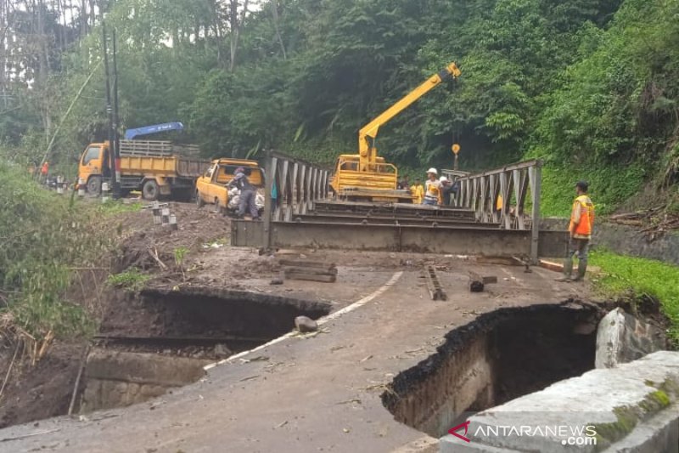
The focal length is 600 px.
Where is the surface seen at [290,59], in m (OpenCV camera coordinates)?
(-2.86, -9.74, 35.16)

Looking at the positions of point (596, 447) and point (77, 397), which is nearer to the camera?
point (596, 447)

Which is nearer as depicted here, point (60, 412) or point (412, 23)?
point (60, 412)

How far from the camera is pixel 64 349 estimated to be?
26.4ft

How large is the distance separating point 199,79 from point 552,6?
78.0ft

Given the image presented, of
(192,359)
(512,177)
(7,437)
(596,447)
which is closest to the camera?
(596,447)

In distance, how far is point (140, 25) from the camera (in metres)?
41.2

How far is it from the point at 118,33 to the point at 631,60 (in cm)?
3428

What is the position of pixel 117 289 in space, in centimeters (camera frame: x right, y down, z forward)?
(-297, 84, 802)

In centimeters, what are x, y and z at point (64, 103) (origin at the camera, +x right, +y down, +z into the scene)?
(-1265, -565, 2758)

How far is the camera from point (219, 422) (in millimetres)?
3422

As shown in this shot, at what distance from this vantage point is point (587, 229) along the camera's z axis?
27.1ft

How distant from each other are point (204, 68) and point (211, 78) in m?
6.09

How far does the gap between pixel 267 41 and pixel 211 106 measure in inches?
295

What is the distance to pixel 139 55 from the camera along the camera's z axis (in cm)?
3978

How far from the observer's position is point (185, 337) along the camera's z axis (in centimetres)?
748

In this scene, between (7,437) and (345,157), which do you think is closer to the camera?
(7,437)

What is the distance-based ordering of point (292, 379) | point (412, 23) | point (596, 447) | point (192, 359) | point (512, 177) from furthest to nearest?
point (412, 23)
point (512, 177)
point (192, 359)
point (292, 379)
point (596, 447)

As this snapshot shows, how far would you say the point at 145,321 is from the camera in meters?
7.91

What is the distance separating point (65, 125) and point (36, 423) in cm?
2478

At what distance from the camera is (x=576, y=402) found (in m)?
2.42

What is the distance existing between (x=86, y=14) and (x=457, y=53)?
119 feet

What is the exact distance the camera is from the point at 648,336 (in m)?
6.27
